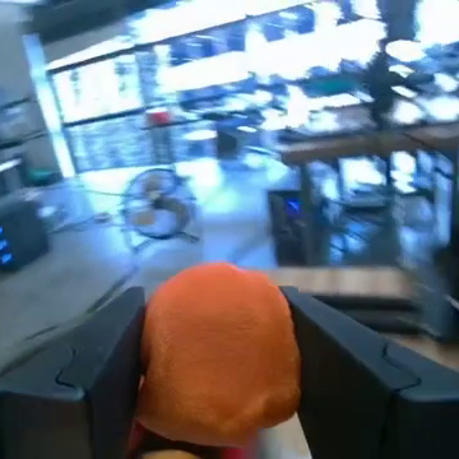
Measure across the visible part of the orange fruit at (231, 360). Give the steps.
Real size ~ 3.4 cm
Edges: (142, 360), (300, 360)
Apparent size = 300 - 142 = 158 px
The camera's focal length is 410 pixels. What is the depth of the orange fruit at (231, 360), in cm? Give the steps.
Depth = focal length * real size / apparent size = 410 * 3.4 / 158 = 8.8 cm
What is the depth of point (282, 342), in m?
0.087
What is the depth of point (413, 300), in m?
0.584
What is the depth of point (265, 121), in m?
4.168
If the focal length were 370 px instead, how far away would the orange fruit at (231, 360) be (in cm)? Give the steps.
Depth = focal length * real size / apparent size = 370 * 3.4 / 158 = 8.0 cm
